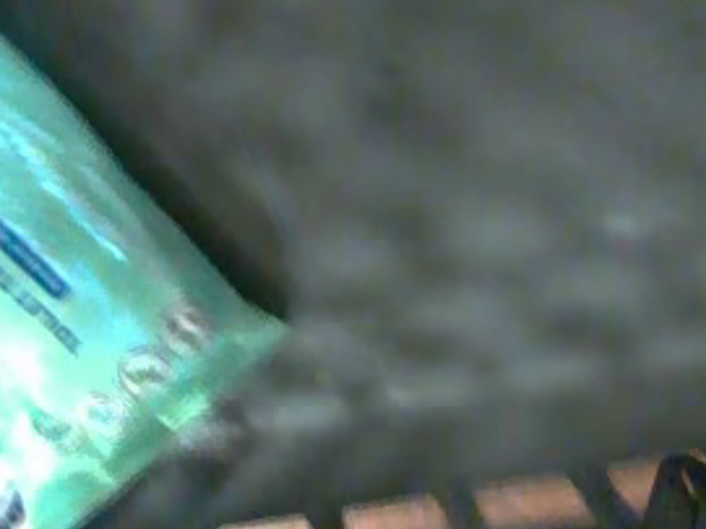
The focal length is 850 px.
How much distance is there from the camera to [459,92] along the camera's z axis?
0.213 meters

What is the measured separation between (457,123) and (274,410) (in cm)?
9.7

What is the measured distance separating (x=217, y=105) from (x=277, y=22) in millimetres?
26

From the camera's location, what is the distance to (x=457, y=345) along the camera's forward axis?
24.3cm

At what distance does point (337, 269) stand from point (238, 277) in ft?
0.089

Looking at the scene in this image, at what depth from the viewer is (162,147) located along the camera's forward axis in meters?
0.214

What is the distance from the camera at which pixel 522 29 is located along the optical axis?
0.208m

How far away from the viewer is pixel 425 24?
206 mm

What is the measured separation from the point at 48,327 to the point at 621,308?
0.497 ft

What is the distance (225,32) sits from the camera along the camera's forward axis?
7.99 inches

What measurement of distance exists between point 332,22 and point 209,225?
6.2 centimetres

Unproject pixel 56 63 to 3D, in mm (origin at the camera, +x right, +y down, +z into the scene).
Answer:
(-75, -50, 203)

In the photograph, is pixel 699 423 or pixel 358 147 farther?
pixel 699 423

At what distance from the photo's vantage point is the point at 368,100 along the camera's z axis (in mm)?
213

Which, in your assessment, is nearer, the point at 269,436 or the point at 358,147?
the point at 358,147

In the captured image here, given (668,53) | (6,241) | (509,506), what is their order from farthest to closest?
1. (509,506)
2. (668,53)
3. (6,241)

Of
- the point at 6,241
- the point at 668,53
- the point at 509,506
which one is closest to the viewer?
the point at 6,241

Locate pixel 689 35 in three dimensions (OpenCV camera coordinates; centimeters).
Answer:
(8.0, -5.5, 21.2)

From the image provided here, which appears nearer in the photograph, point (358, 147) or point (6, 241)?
point (6, 241)

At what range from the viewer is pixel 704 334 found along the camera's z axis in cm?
24.7

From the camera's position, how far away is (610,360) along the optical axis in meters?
0.248

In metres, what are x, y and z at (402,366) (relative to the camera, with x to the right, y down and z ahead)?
(0.013, 0.028, 0.245)

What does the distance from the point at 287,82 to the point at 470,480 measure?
12.1cm
